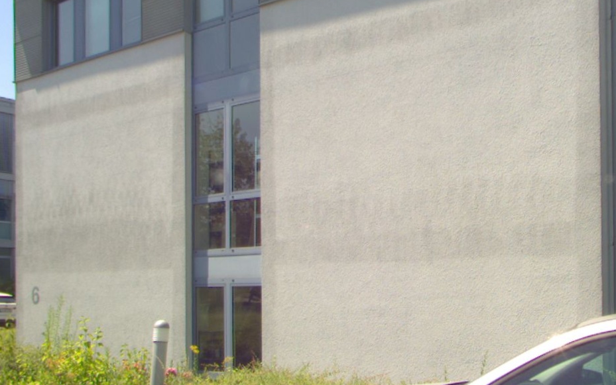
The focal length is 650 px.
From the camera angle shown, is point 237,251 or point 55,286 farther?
point 55,286

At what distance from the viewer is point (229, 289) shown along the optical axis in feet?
39.6

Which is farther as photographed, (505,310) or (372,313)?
(372,313)

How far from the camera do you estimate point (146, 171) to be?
534 inches

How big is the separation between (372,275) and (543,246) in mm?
2730

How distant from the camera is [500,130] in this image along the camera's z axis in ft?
29.7

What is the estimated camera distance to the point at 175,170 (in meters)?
13.0

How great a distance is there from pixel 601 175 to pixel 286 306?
546 centimetres

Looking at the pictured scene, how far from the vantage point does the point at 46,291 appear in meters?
15.3

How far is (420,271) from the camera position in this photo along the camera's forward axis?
9584 millimetres

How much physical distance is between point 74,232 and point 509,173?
390 inches

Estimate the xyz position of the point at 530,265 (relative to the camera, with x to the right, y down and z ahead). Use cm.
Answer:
(303, 94, 860)

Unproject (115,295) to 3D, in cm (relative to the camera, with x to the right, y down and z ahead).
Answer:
(-399, 209, 1379)

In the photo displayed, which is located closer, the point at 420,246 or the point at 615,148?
the point at 615,148

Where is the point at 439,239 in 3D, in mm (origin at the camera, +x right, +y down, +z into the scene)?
(1942, 658, 9450)

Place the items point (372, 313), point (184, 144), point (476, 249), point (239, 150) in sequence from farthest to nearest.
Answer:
point (239, 150) > point (184, 144) > point (372, 313) > point (476, 249)

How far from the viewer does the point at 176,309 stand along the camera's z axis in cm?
1264

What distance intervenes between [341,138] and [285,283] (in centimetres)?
254

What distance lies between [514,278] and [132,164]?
8.37 m

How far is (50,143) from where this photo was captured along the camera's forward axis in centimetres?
1562

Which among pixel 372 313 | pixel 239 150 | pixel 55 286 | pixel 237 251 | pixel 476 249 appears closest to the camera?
pixel 476 249

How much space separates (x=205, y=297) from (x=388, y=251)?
456cm

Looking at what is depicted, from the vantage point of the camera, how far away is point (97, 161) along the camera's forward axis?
1452cm
